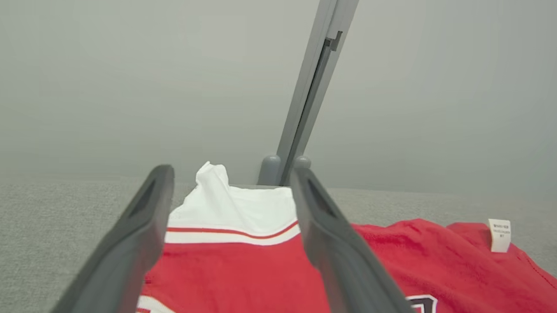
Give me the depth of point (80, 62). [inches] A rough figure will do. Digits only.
19
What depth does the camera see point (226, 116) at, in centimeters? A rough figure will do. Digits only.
60
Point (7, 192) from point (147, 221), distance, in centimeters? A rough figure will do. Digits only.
30
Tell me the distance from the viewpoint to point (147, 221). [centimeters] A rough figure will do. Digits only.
8
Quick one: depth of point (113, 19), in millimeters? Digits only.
459
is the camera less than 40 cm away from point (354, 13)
no
